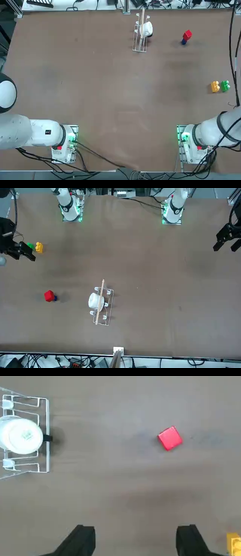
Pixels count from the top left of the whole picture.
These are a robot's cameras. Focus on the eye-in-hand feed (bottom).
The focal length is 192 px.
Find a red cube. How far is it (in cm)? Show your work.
Location: (170, 438)
Edge pixels: (164, 429), (174, 447)
Apparent size = sqrt((174 - 164)**2 + (447 - 429)**2) = 21 px
Physical size ~ 5.2 cm
Distance from the camera = focal length * physical size / apparent size = 192 * 5.2 / 21 = 47.5 cm
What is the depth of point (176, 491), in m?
0.619
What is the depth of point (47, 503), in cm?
62.2
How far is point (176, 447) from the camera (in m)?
0.598
